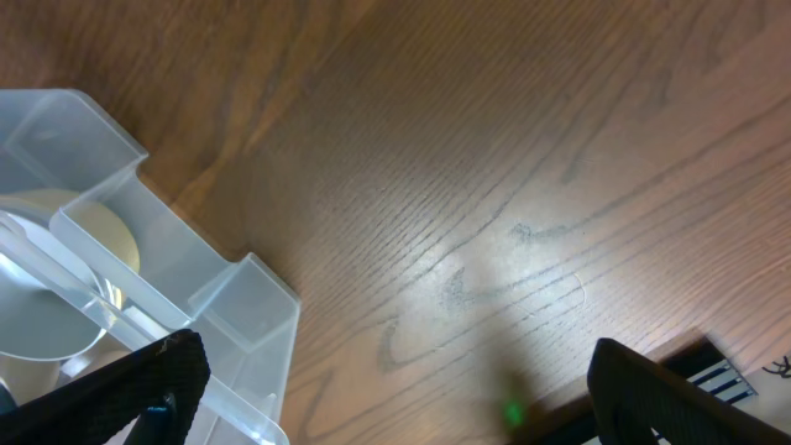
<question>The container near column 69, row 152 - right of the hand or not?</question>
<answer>no</answer>
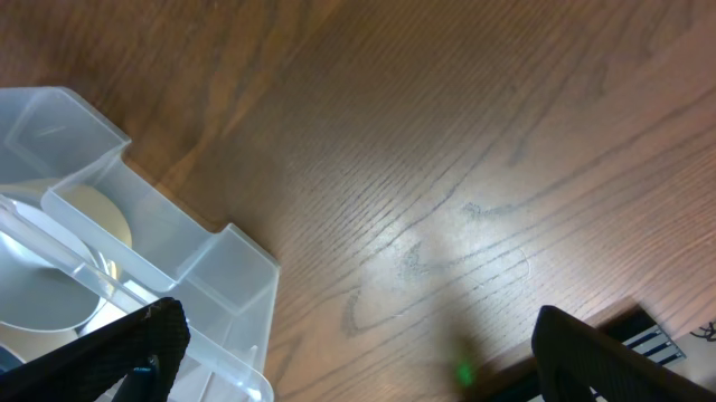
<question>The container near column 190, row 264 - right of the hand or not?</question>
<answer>no</answer>
